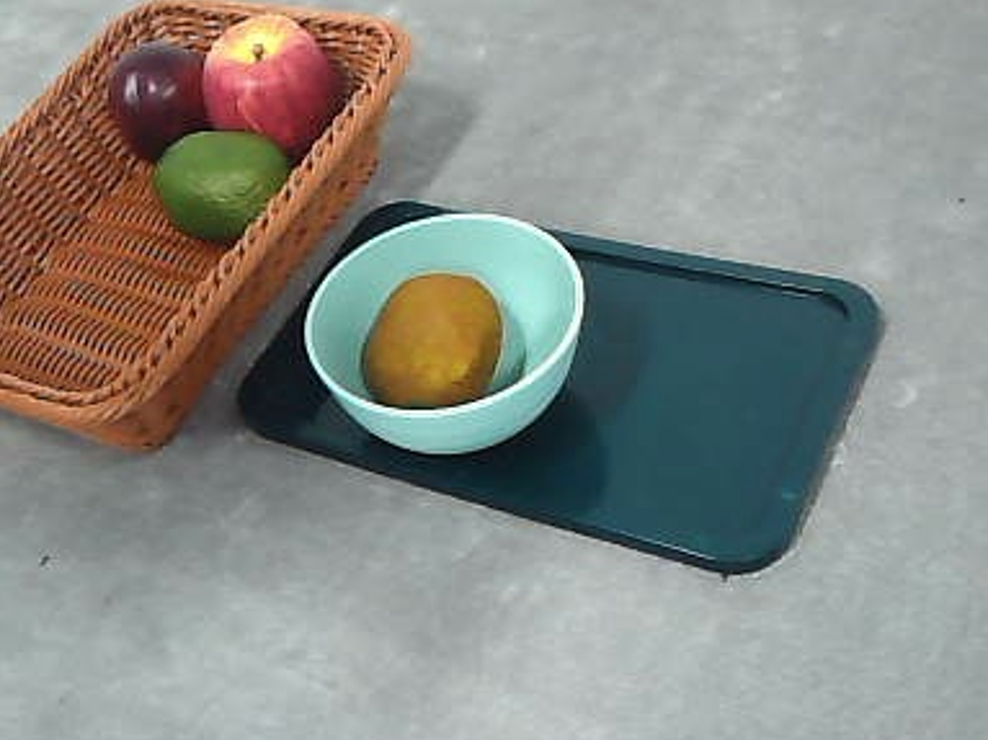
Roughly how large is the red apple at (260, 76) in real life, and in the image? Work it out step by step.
True size ≈ 6.9 cm
Edges: (210, 55), (336, 109)
Size in pixels = √((336 − 210)² + (109 − 55)²) = 137 px
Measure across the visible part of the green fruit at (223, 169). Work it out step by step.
True size ≈ 6.2 cm
Edges: (175, 224), (256, 134)
Size in pixels = √((256 − 175)² + (224 − 134)²) = 121 px
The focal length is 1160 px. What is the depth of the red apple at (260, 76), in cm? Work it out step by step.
Depth = focal length × true size / size in pixels = 1160 × 6.9 / 137 = 58.4 cm
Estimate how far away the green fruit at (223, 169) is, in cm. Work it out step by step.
Depth = focal length × true size / size in pixels = 1160 × 6.2 / 121 = 59.4 cm
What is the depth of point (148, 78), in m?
0.62
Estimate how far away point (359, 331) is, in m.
0.52
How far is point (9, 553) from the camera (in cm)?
53.6
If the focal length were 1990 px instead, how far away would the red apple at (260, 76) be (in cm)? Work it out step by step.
Depth = focal length × true size / size in pixels = 1990 × 6.9 / 137 = 100.2 cm
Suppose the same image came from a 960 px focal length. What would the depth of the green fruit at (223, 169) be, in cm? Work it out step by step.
Depth = focal length × true size / size in pixels = 960 × 6.2 / 121 = 49.2 cm
